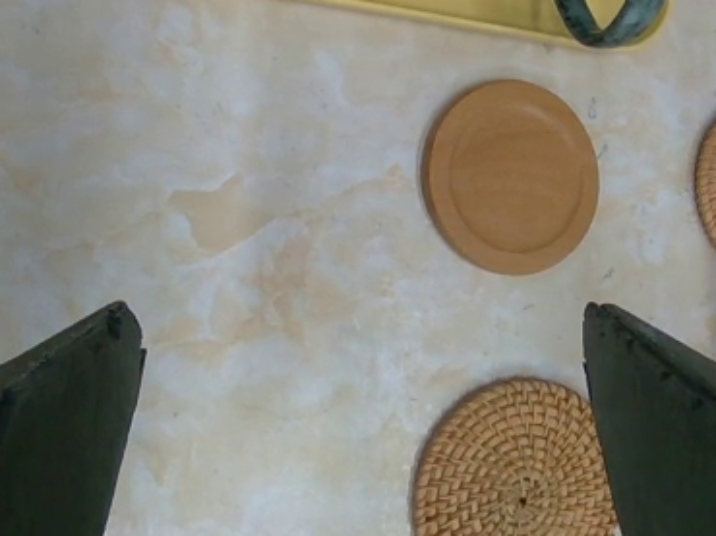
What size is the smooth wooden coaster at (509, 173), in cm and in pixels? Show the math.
Real span ≈ 8.8 cm
Opposite edges: (511, 82), (511, 273)
Span in the image = 273 − 82 = 191 px
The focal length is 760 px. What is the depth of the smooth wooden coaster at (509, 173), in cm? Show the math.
Depth = focal length × real span ÷ span in the image = 760 × 8.8 ÷ 191 = 35.0 cm
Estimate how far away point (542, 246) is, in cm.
35.2
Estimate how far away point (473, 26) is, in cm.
34.2
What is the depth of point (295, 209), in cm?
32.0
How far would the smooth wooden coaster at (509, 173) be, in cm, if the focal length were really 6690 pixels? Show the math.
Depth = focal length × real span ÷ span in the image = 6690 × 8.8 ÷ 191 = 308.2 cm
